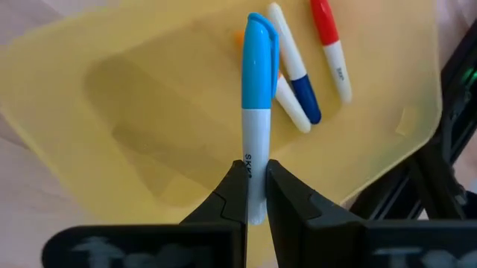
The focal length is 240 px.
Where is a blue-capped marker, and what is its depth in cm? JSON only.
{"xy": [261, 42], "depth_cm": 9.8}
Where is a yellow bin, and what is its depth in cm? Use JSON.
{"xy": [120, 77], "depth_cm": 14.0}
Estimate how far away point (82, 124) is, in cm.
13.9
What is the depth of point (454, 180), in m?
0.191
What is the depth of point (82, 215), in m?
0.151
